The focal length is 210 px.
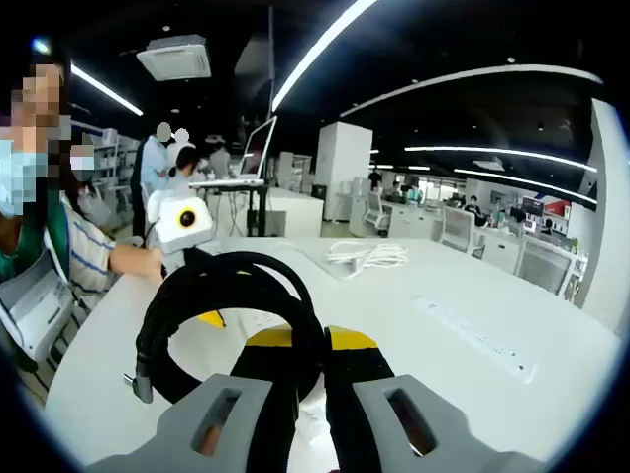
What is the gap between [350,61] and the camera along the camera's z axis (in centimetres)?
226.7

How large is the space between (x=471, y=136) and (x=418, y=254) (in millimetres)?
4448

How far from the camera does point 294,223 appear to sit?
87.70 inches

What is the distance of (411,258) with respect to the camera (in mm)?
660

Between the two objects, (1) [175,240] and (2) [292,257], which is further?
(2) [292,257]

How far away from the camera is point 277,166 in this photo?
5376 mm

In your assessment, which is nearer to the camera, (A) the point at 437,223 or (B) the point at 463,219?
(B) the point at 463,219

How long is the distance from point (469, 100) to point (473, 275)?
340.4 cm

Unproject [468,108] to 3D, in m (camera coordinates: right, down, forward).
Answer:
(2.619, -2.184, 2.362)

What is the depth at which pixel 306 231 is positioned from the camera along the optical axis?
2299 mm

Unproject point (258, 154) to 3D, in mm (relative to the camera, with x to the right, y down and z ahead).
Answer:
(-223, -322, 759)

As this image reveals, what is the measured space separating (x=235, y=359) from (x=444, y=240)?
2.452 m

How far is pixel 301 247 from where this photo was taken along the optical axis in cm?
64.0

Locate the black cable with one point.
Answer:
(222, 272)

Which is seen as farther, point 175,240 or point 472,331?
point 472,331

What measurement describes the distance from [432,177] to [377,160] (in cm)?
157.7

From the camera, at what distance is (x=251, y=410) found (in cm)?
4.4

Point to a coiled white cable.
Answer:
[366,256]

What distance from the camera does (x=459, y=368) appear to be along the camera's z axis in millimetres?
194
